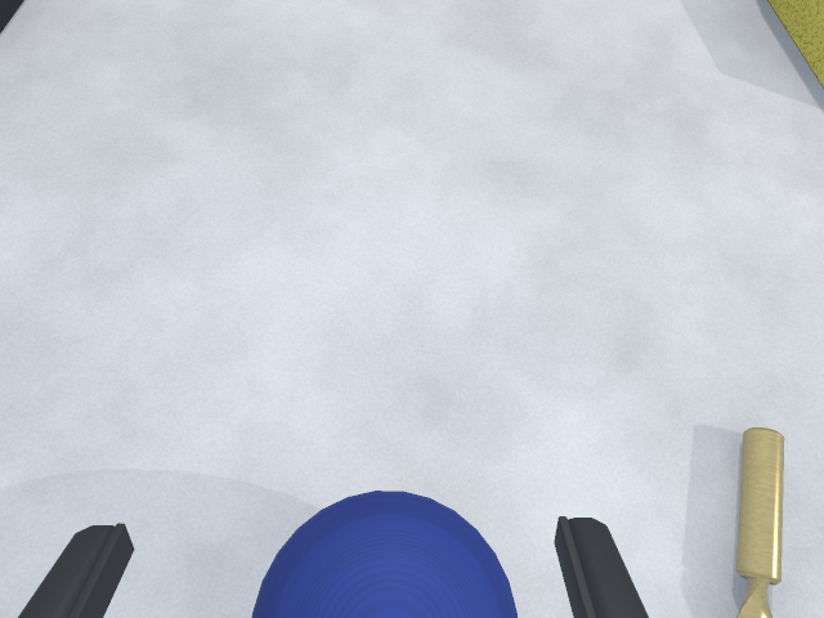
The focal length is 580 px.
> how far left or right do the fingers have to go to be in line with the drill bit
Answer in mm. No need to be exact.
106 mm right.
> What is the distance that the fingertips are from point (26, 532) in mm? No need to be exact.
115 mm.
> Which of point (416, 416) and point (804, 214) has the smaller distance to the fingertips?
Point (416, 416).
